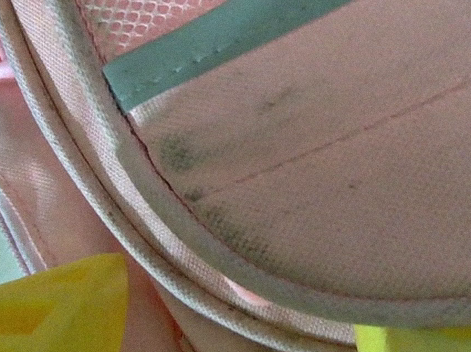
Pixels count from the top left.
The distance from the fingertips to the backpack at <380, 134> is 4.5 centimeters.
